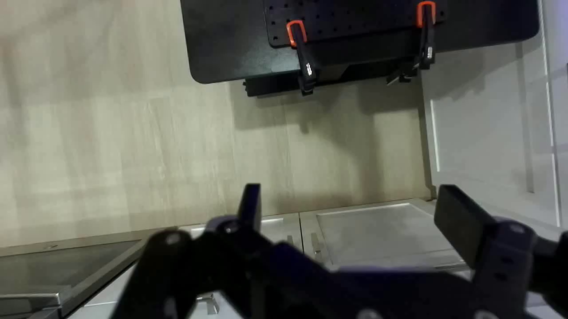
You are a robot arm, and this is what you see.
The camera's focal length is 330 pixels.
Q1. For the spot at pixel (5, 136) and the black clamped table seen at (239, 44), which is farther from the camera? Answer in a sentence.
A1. Seen from the camera, of the spot at pixel (5, 136) and the black clamped table seen at (239, 44) the further one is the spot at pixel (5, 136).

